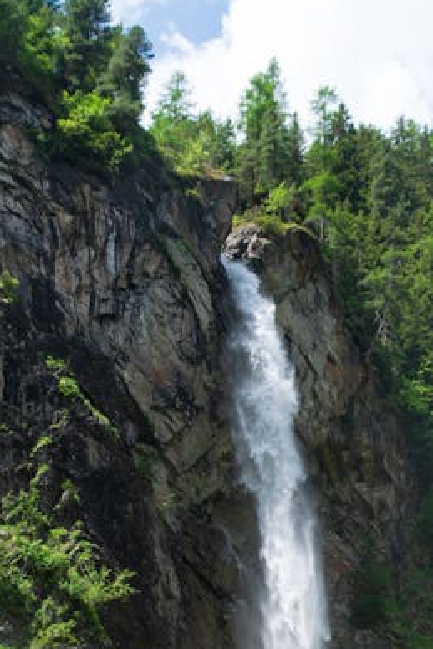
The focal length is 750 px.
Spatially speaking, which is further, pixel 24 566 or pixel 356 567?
pixel 356 567

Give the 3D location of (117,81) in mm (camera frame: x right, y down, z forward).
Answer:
(-4554, -11345, 40353)

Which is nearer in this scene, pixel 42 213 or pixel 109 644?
pixel 109 644

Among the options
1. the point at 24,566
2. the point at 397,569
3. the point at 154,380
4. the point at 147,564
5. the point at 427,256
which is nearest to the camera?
the point at 24,566

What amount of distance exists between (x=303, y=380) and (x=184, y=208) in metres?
10.1

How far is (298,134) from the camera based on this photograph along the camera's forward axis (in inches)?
1993

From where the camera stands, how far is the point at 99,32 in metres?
42.6

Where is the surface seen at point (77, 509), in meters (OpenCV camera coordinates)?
(-4.67, 6.25, 25.23)

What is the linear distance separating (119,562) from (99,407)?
6.04 meters

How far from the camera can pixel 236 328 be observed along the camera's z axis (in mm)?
37687

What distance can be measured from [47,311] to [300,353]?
14.7 meters

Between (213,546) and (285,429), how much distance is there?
769cm

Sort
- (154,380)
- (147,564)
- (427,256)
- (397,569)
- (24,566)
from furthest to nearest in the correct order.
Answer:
(427,256) > (397,569) > (154,380) > (147,564) > (24,566)

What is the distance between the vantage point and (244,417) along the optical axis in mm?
35067

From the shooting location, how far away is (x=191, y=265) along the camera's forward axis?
3611cm

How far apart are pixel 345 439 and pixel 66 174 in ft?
60.5

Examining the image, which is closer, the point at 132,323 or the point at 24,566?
the point at 24,566

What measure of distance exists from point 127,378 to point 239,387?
6909 mm

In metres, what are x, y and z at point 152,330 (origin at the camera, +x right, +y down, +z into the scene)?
(-2.57, 0.40, 32.39)

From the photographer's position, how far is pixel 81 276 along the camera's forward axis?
31163 mm

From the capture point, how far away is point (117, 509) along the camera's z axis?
26.6 meters

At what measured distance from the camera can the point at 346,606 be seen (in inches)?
1355

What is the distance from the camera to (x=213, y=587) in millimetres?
29690
